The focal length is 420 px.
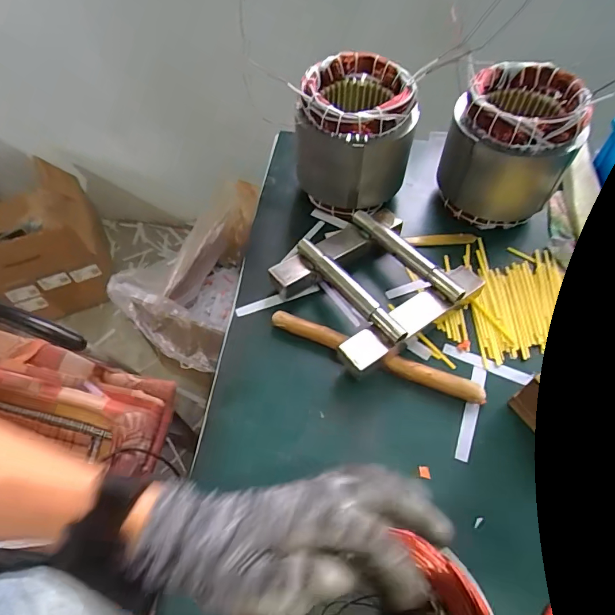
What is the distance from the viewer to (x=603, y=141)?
2.079 feet

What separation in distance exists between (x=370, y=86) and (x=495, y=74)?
15.8cm

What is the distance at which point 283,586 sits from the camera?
20.7 centimetres

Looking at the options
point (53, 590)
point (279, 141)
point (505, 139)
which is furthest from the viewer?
point (279, 141)

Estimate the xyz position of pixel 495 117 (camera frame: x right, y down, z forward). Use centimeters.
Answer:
(21.5, -21.8, 48.5)

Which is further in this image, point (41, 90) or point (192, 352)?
point (41, 90)

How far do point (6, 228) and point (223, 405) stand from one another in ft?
4.129

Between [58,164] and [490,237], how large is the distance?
1.410 meters

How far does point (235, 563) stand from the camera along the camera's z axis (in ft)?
0.706

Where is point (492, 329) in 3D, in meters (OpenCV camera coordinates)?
(0.221, 0.026, 0.506)

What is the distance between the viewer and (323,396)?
47.1 cm

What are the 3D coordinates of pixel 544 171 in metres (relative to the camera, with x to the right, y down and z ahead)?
(0.293, -0.168, 0.524)

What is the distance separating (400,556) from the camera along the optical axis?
219 millimetres

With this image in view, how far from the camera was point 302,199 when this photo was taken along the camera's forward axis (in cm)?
62.7

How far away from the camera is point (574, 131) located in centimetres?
48.1

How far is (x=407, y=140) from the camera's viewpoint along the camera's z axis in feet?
1.700

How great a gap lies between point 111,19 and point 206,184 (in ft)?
1.558

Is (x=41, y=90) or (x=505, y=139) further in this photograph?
(x=41, y=90)

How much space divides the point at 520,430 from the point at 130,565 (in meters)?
0.392

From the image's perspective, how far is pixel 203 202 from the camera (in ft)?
4.624

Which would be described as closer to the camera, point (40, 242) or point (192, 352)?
point (192, 352)

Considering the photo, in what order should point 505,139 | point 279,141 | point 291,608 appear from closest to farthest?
point 291,608, point 505,139, point 279,141

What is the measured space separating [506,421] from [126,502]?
0.383m
